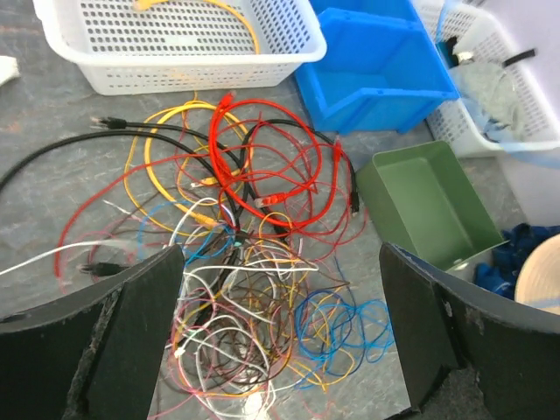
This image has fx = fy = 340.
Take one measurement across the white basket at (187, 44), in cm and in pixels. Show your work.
Actual span ≈ 33.6 cm
Opposite edges: (52, 47), (325, 47)
Span in the image = 325 - 52 = 273 px
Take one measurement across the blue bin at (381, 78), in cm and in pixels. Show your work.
Actual span ≈ 18.1 cm
Opposite edges: (370, 129), (387, 19)
Span in the image = √((387 - 370)² + (129 - 19)²) = 111 px
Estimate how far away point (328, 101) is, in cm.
59.9
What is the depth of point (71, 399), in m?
0.072
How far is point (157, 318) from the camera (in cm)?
11.9
